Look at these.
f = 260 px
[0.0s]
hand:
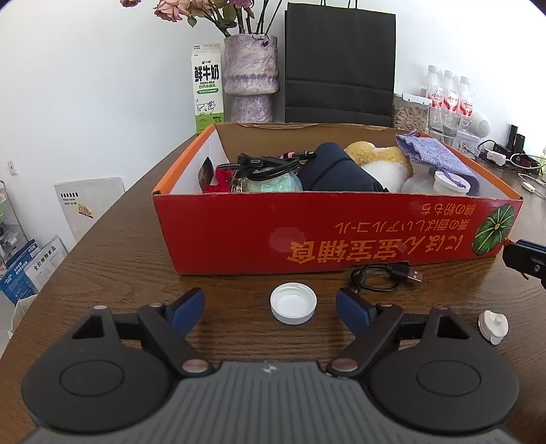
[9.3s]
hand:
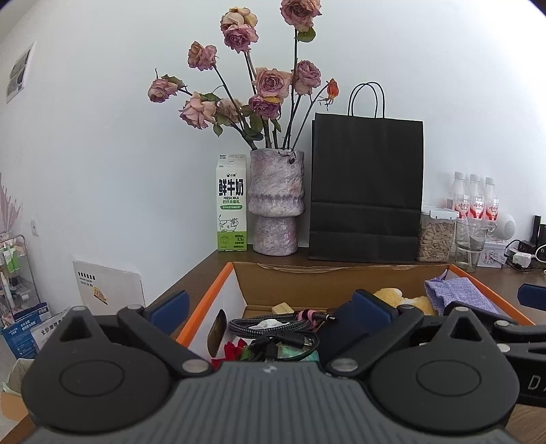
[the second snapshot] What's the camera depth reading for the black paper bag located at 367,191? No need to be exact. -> It's about 52 cm away.
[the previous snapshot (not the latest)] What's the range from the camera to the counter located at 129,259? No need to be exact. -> I'd estimate 21 cm.
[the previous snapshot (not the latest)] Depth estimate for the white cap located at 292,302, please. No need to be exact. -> Its depth is about 16 cm.
